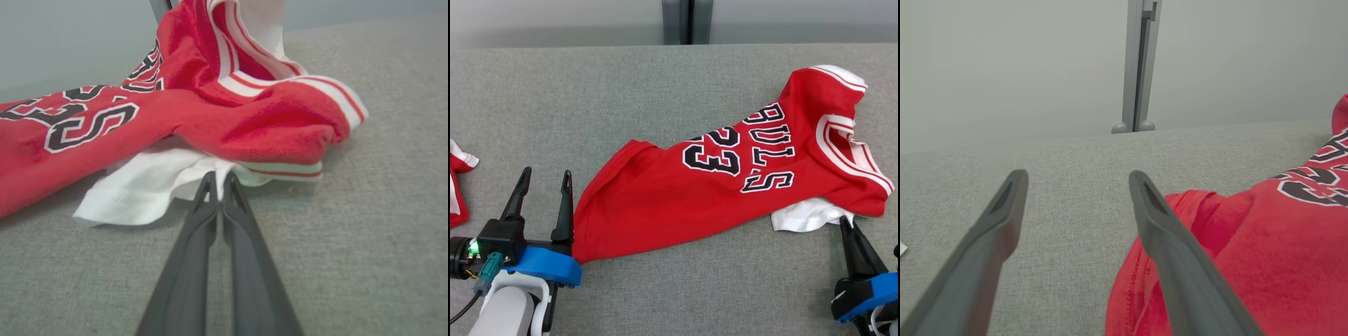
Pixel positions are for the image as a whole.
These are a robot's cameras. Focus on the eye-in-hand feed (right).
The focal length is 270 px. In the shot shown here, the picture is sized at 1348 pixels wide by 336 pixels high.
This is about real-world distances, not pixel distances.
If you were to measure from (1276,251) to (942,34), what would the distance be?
23.80 inches

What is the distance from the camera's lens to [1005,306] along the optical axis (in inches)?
6.28

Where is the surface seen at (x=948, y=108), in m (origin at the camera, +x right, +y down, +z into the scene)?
(-0.390, -0.132, 0.536)

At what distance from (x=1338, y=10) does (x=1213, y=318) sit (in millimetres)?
801

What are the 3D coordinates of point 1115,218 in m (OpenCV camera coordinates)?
(-0.007, 0.042, 0.226)

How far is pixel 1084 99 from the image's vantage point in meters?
0.603

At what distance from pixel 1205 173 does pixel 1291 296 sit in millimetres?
142

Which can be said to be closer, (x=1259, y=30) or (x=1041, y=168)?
(x=1041, y=168)

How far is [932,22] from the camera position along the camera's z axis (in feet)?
1.440

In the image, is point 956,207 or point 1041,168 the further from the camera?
point 1041,168

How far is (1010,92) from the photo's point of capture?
0.550m

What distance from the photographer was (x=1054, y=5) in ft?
1.572

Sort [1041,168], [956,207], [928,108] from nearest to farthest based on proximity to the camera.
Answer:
[956,207], [1041,168], [928,108]

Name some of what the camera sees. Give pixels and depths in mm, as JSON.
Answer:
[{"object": "red cloth", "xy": [1308, 254], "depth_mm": 169}]

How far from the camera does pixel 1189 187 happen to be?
0.863 feet

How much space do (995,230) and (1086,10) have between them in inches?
21.15

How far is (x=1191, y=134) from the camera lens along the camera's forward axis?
1.242 feet

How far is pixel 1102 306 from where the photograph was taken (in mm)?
165
